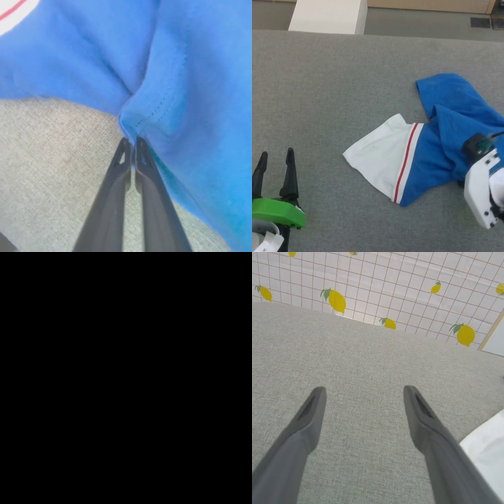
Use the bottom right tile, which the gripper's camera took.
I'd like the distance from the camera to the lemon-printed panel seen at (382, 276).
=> Seen from the camera, the lemon-printed panel seen at (382, 276) lies at a depth of 75.7 centimetres.
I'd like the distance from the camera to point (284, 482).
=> Seen from the camera, point (284, 482) lies at a depth of 5.8 centimetres.
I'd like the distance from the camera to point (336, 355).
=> Seen from the camera, point (336, 355) lies at a depth of 25.9 centimetres.
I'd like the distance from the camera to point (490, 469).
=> Seen from the camera, point (490, 469) lies at a depth of 18.0 centimetres.
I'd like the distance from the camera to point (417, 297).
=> Seen from the camera, point (417, 297) lies at a depth of 79.7 centimetres.
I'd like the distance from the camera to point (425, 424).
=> Seen from the camera, point (425, 424) lies at a depth of 7.9 centimetres.
